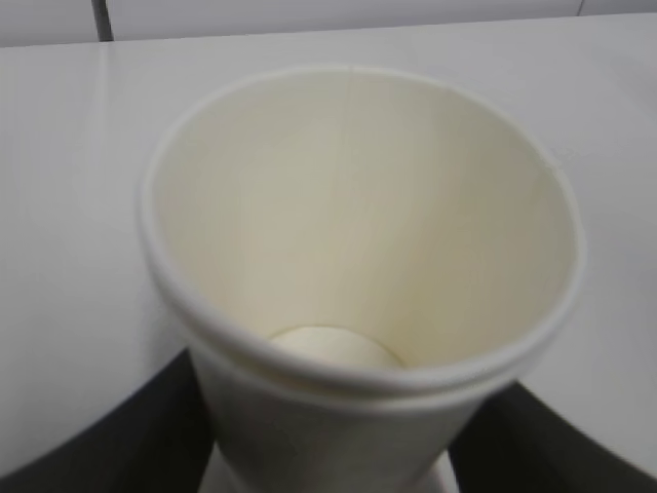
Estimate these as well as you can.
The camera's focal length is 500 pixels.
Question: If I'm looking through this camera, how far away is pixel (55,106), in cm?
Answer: 24.8 centimeters

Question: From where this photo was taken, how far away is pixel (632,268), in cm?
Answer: 18.8 centimeters

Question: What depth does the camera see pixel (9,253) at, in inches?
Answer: 6.7 inches

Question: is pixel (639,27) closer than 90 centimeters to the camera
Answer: yes

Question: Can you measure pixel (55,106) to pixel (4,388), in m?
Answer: 0.162 meters

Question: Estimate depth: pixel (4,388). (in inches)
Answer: 5.2 inches

